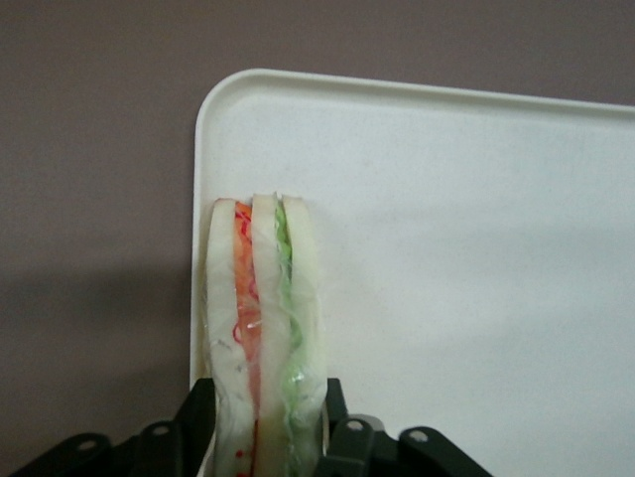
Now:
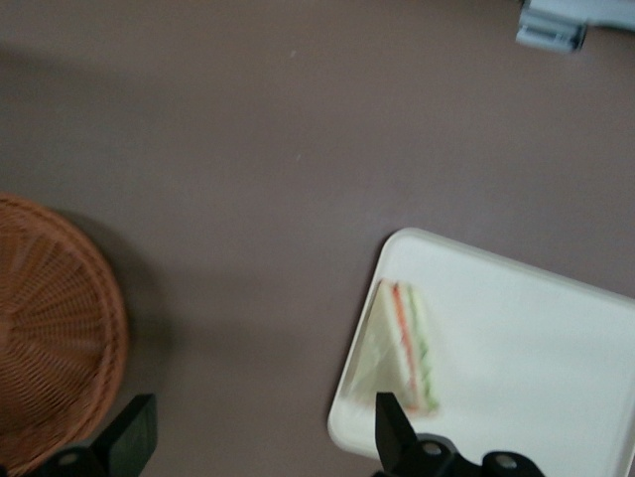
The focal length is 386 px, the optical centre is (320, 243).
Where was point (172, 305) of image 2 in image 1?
out of view
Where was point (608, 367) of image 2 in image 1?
out of view
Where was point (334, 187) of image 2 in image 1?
[55, 16]
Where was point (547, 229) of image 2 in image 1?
[519, 14]
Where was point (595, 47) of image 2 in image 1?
out of view
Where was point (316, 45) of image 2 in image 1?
out of view
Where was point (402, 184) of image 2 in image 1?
out of view
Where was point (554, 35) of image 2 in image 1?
out of view
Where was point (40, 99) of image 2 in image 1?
out of view
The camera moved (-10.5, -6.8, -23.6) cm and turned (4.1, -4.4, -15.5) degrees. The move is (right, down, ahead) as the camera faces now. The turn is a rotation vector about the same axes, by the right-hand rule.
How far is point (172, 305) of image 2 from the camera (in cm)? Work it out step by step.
In image 1: out of view, so can't triangulate
Depth ≈ 43.8 cm
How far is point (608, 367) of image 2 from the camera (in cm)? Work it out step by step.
In image 1: out of view, so can't triangulate
Depth ≈ 47.5 cm
